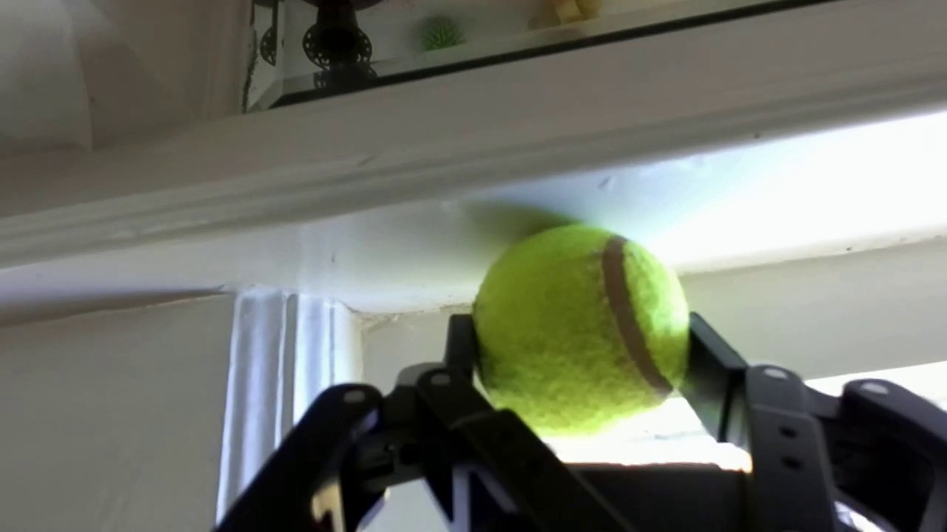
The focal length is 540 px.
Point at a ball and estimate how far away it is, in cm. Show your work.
Position in the image: (570, 332)
Edge pixels: (478, 340), (691, 318)
Apparent size = √((691 − 478)² + (340 − 318)²) = 214 px
Physical size ≈ 5.8 cm
Depth = focal length × physical size / apparent size = 540 × 5.8 / 214 = 14.6 cm
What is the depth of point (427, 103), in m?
0.198
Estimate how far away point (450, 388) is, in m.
0.119
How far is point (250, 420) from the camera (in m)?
0.177
